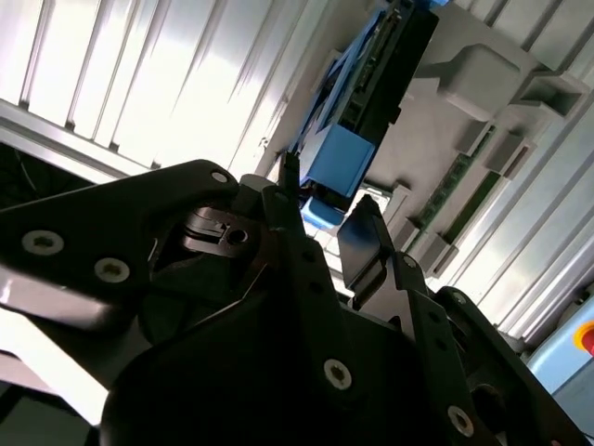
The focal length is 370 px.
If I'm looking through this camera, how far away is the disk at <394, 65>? 0.165 metres
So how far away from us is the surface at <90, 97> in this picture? 0.312 metres
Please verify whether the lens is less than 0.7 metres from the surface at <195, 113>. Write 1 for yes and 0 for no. 1
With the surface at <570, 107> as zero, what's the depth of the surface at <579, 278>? 0.104 metres
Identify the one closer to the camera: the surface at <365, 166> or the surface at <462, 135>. the surface at <365, 166>
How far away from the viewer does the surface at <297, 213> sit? 0.112 metres
